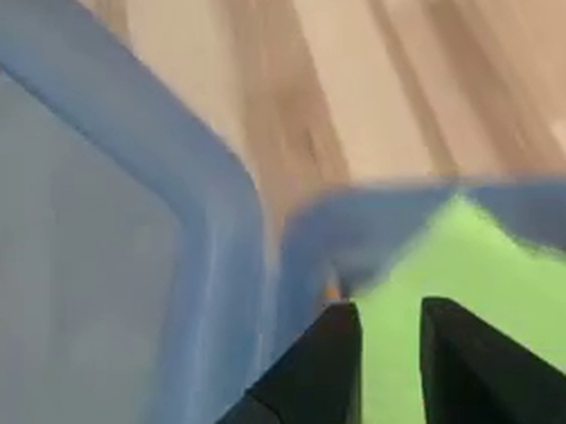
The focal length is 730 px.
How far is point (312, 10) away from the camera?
360 millimetres

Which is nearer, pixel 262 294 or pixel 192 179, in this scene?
pixel 262 294

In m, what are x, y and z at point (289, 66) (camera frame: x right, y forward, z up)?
(0.004, 0.342, 0.068)

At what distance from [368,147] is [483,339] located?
8.69 inches

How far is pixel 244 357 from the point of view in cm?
25.8

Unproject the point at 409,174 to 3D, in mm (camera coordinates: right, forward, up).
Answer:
(51, 293, 15)

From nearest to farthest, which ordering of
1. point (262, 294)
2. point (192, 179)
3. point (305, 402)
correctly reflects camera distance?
point (305, 402) → point (262, 294) → point (192, 179)

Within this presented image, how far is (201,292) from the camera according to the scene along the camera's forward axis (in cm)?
27.6

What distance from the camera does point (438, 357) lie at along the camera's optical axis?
0.090 meters

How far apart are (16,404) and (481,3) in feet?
0.864

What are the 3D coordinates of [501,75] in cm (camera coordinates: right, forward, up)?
(9.5, 31.2, 5.9)

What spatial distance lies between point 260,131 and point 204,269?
0.073 meters

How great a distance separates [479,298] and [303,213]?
0.088 m

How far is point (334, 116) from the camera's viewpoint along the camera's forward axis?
1.046 feet

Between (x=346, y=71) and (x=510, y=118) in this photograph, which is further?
(x=346, y=71)

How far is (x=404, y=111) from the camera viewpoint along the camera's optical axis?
1.025 feet

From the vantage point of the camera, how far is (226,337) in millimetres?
262

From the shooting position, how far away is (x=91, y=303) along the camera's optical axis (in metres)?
0.286

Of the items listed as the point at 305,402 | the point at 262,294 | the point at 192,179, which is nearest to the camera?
the point at 305,402

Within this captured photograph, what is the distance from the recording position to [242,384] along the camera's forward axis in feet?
0.826

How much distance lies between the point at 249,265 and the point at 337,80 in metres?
0.102

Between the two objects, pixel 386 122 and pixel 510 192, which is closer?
pixel 510 192

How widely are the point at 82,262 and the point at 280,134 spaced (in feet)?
0.323
